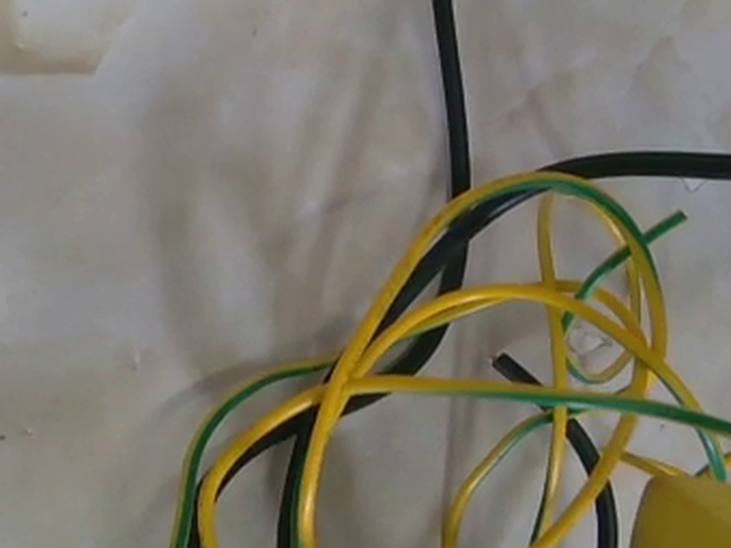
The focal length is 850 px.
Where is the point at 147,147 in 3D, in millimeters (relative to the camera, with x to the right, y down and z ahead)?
(-30, -18, 114)

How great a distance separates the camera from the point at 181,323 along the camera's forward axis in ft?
0.38

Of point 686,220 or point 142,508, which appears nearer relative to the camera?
point 142,508

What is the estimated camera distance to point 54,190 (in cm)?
10.6

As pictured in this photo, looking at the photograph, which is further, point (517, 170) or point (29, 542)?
point (517, 170)

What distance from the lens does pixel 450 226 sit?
0.13m

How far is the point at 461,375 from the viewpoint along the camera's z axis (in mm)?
147

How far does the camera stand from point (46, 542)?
0.10 m

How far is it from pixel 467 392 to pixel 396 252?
27 mm

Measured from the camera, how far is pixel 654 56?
0.19m

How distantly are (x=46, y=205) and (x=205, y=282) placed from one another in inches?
0.99

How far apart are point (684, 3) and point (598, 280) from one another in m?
0.07

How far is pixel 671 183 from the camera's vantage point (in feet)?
0.61

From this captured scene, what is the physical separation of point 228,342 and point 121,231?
0.074ft

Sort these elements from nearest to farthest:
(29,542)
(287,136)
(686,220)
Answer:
(29,542), (287,136), (686,220)

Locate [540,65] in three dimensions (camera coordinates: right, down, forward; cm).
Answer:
(3.3, -4.0, 16.5)

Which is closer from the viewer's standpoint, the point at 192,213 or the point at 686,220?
the point at 192,213

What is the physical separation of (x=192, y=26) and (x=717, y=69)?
5.24 inches

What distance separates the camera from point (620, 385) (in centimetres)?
17.2

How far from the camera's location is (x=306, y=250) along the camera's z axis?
0.426ft

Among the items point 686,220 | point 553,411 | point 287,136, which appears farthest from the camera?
point 686,220

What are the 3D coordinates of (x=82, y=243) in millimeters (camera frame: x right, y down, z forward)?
(-37, -4, 108)

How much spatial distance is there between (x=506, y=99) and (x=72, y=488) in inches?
4.00
